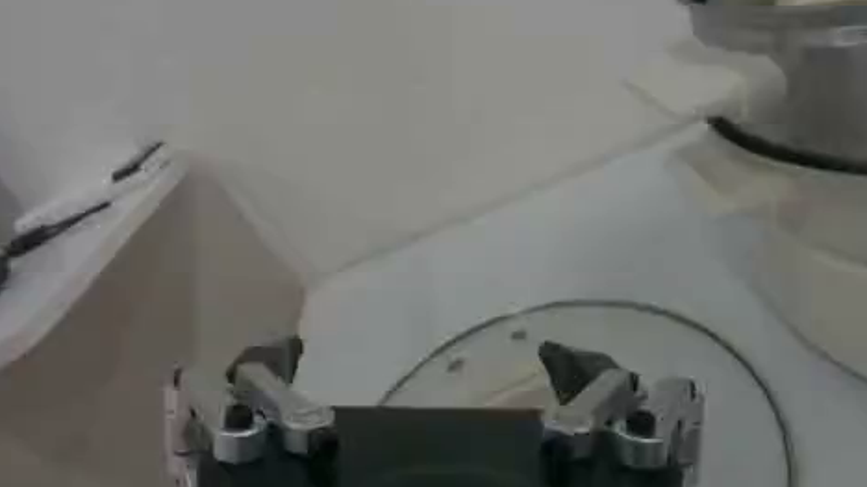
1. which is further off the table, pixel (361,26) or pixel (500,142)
pixel (361,26)
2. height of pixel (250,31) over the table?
293 millimeters
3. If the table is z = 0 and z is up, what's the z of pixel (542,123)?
67 millimeters
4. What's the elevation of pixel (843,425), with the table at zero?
0 millimeters
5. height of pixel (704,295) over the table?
0 millimeters
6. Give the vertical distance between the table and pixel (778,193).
130 millimeters
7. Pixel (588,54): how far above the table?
117 millimeters
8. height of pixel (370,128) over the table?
143 millimeters
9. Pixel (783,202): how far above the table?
125 millimeters
